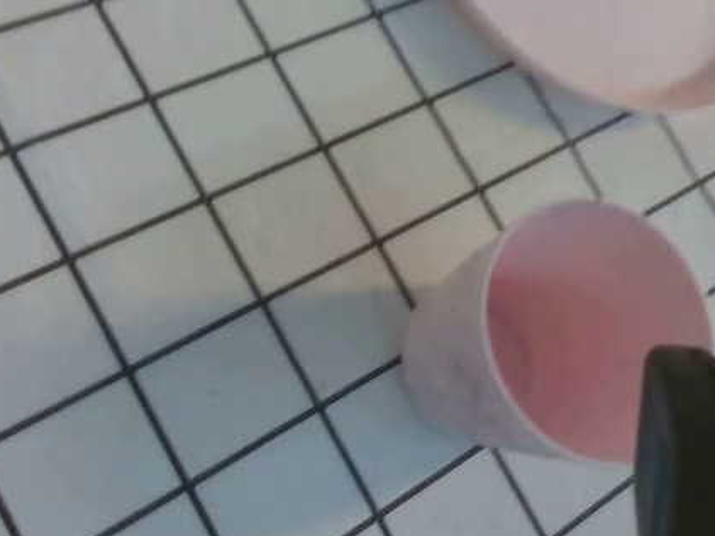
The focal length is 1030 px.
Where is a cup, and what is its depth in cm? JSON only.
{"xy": [524, 351], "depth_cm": 36.5}
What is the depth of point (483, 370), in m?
0.267
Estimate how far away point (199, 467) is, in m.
0.318
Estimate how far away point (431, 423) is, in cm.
34.8
